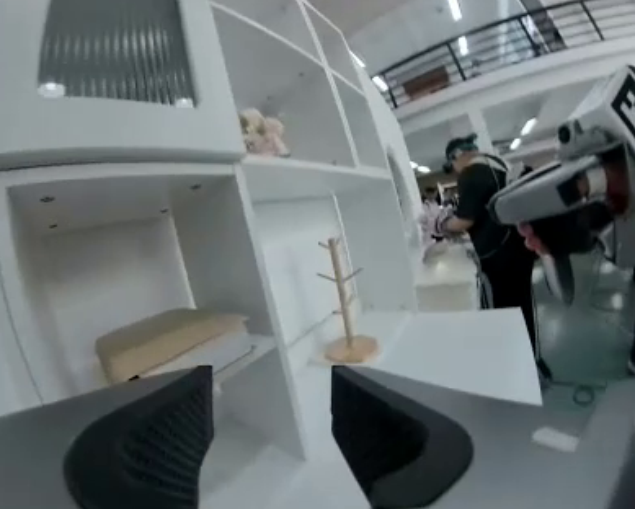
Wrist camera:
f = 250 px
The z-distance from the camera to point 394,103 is 4.07m.
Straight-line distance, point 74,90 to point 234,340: 0.31m.
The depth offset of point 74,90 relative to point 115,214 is -0.16m.
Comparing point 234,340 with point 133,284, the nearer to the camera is point 234,340.
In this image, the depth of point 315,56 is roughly 0.58m.
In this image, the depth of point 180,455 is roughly 0.06m.
